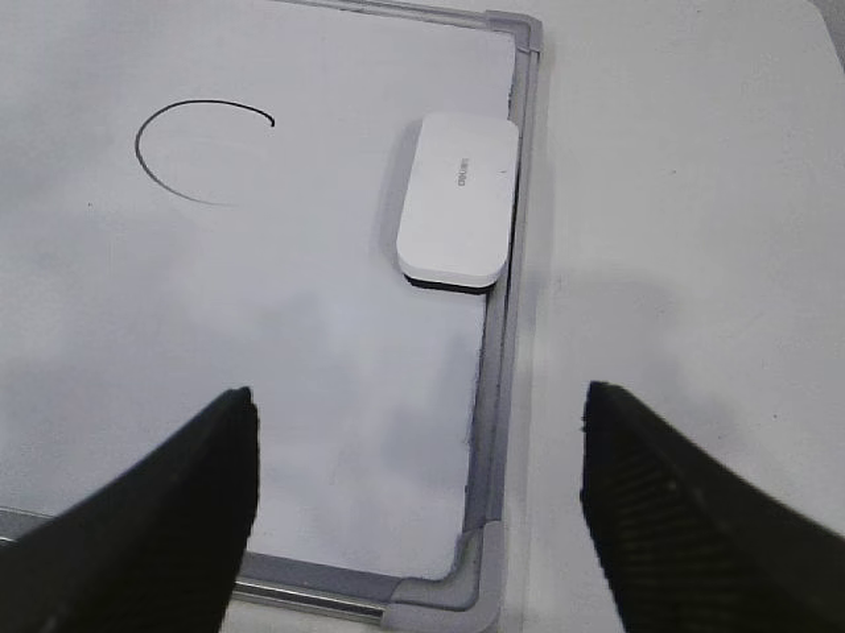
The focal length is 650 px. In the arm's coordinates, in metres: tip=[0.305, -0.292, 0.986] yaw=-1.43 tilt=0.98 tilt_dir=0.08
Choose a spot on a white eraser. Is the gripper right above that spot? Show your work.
White eraser: pixel (453, 243)
Where the gripper would land: (376, 572)
Error right in the picture: about 0.038 m
Error up in the picture: about 0.166 m
Picture right, in the arm's axes = (cos(yaw), sin(yaw)) = (cos(-1.43), sin(-1.43)) = (0.140, -0.990)
Picture up, in the arm's axes = (-sin(yaw), cos(yaw)) = (0.990, 0.140)
Move = error right * picture right + error up * picture up = 0.038 * (0.140, -0.990) + 0.166 * (0.990, 0.140) = (0.170, -0.014) m
Goal = tip + move = (0.305, -0.292) + (0.170, -0.014) = (0.475, -0.306) m
Length of the move = sqrt(0.170^2 + (-0.014)^2) = 0.171 m
Lined up (within 0.02 m)? 0.171 >= 0.02, so no
